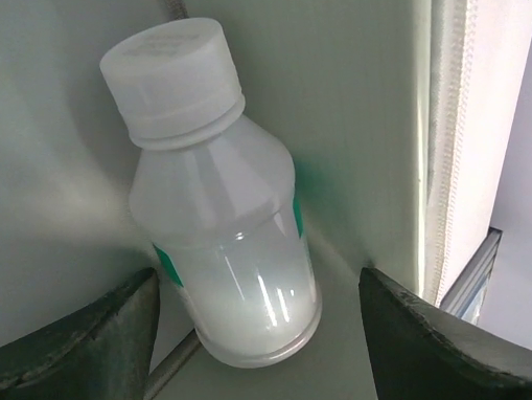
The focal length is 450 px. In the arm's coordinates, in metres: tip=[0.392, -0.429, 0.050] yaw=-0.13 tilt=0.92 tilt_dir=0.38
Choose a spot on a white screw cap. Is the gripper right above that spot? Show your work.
White screw cap: pixel (175, 81)
Going straight down, the gripper lands at: (258, 277)
Offset right in the image ≈ -0.033 m
Offset up in the image ≈ 0.068 m
Image right, in the arm's axes = (cos(yaw), sin(yaw)) = (cos(-0.13), sin(-0.13)) = (0.992, -0.130)
Image up, in the arm's axes = (-sin(yaw), cos(yaw)) = (0.130, 0.992)
Move = offset right * image right + offset up * image up = -0.033 * (0.992, -0.130) + 0.068 * (0.130, 0.992) = (-0.024, 0.072) m
Target = tip + move = (0.392, -0.429) + (-0.024, 0.072) = (0.368, -0.357) m
Distance to move = sqrt((-0.024)^2 + 0.072^2) = 0.076 m
Lined up (within 0.02 m)? 0.076 >= 0.02, so no
